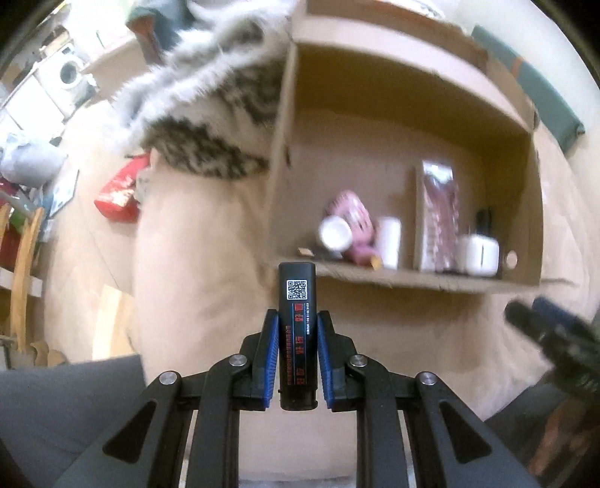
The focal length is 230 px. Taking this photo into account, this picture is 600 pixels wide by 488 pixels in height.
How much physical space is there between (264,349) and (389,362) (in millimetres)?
174

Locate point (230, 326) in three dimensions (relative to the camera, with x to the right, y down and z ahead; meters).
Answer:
(-0.066, 0.069, 0.210)

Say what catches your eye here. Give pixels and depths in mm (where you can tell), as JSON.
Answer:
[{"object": "box", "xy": [375, 280]}, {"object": "black bar", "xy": [297, 334], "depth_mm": 105}]

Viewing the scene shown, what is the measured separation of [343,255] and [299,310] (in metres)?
0.115

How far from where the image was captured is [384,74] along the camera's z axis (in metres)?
0.157

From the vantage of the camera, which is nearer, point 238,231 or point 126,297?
point 238,231

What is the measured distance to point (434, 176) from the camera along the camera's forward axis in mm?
217

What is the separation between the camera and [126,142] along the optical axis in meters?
0.225

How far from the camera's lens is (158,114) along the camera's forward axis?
0.665ft

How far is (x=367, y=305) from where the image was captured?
0.724 feet

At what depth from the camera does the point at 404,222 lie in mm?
233

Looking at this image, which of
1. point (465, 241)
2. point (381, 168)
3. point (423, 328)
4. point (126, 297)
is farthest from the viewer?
point (126, 297)

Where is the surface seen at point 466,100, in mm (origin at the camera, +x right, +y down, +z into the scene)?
(174, -160, 150)

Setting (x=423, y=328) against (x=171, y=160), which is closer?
(x=423, y=328)

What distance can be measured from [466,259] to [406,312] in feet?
0.279

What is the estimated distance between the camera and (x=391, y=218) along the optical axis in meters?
0.239

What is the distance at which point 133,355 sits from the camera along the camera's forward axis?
0.637 ft

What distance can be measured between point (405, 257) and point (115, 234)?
100.6 cm
